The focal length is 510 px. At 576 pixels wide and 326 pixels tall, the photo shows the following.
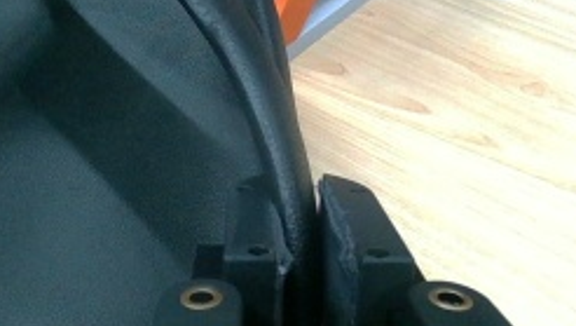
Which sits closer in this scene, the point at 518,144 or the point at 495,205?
the point at 495,205

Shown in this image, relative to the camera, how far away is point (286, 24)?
0.264 m

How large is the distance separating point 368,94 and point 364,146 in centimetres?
3.9

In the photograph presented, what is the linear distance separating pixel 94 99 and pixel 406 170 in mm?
144

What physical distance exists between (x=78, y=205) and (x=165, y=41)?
6.7 centimetres

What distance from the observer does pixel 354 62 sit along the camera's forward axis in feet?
0.971

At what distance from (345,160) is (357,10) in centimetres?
13.2

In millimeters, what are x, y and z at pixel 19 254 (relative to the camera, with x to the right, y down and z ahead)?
(-72, 24, 129)

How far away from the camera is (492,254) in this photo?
0.216 m

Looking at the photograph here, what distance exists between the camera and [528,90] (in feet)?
0.972

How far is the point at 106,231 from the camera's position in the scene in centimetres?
13.7

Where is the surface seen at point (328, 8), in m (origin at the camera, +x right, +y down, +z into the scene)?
(0.023, -0.091, 0.310)

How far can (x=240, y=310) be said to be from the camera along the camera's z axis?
67 mm

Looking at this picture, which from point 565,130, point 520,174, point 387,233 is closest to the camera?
point 387,233

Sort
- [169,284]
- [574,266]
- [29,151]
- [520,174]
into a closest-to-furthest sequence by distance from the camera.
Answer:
[169,284], [29,151], [574,266], [520,174]

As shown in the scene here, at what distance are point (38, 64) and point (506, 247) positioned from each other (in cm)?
19.6

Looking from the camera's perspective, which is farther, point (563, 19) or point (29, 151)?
point (563, 19)

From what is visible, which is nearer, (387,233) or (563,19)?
(387,233)

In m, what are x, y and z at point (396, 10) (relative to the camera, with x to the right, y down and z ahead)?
(0.069, -0.097, 0.339)

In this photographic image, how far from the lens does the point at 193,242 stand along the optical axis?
137 millimetres

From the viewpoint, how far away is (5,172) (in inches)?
5.74

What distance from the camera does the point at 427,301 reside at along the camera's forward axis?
0.230ft
